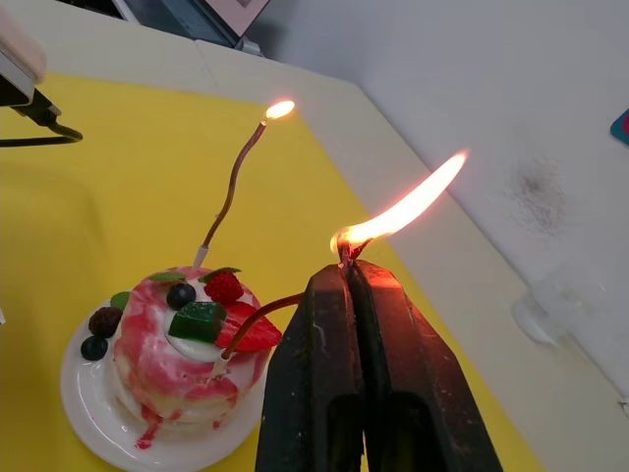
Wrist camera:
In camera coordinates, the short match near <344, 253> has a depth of 10.3 cm.
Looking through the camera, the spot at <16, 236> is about 26.1 cm away.
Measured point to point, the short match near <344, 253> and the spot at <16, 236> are 26.7 cm apart.
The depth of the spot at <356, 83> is 93.0 cm.
